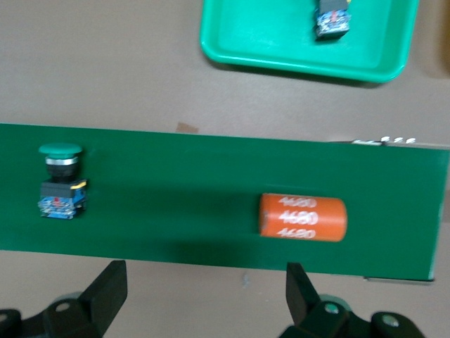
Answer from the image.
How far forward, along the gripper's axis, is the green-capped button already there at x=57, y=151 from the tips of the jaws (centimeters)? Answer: 13.0
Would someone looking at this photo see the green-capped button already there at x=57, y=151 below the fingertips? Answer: No
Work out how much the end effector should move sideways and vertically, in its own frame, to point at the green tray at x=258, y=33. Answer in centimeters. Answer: right 5.3 / up 21.3
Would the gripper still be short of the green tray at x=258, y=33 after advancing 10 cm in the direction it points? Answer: Yes
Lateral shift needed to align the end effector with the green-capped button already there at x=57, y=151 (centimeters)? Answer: left 16.6
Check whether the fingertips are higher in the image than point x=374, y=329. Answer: Yes
